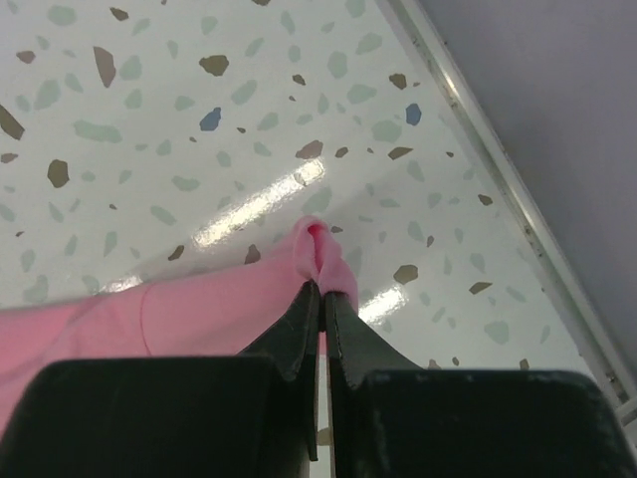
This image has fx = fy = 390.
How distant is pixel (94,168) from the rail at (517,185)? (Unit: inches)
About 12.6 in.
Please identify which of pixel (94,168) and the rail at (517,185) is nearest the camera.
Pixel (94,168).
For this image, determine the depth of pixel (330,104). (Unit: inches)
About 11.1 in.
Is the camera more than 6 in away from pixel (600,256)?
Yes.
Depth reading at pixel (538,150)? (Unit: inches)
About 12.0 in.
How far is pixel (43,192) from where the picture was taken? (Unit: inches)
About 10.4 in.
How far from the camera would you say pixel (174,106) is? (Unit: inches)
About 10.6 in.
Are the camera and pixel (176,32) separated by more than 5 in?
Yes.
